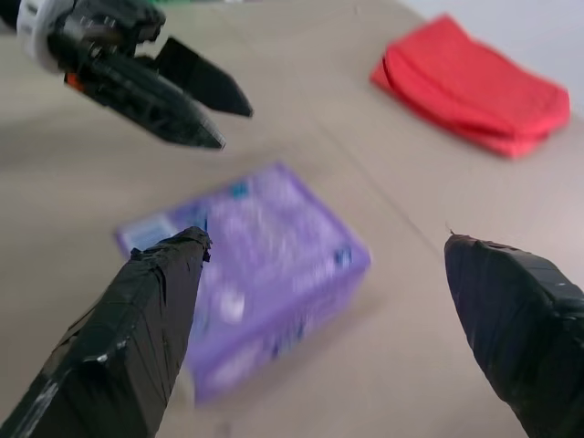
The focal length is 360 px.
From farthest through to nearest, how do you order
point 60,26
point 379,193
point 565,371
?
point 379,193 > point 60,26 > point 565,371

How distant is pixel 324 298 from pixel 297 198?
65mm

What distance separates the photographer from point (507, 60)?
0.50m

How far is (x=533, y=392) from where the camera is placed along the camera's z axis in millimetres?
64

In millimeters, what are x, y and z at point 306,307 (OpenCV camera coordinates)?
(10, 50, 201)

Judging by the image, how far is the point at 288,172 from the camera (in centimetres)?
24.5

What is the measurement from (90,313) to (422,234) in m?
0.30

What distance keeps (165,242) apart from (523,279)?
79mm

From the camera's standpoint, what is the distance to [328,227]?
0.721 feet

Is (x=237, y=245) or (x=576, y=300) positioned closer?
(x=576, y=300)

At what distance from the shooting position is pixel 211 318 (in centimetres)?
17.3

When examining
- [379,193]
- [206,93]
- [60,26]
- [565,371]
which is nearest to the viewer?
[565,371]

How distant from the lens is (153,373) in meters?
0.07

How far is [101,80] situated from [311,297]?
0.15 metres

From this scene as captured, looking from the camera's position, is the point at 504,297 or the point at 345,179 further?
the point at 345,179

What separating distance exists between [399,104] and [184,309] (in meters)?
0.45

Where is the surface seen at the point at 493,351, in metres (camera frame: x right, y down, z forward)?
(0.043, 0.028, 0.075)

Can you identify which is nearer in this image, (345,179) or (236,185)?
(236,185)

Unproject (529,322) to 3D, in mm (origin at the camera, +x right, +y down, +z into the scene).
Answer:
(44, 19, 64)

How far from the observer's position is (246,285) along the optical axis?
7.39 inches

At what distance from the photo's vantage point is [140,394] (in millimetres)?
62

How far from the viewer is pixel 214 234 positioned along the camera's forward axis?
20.3cm
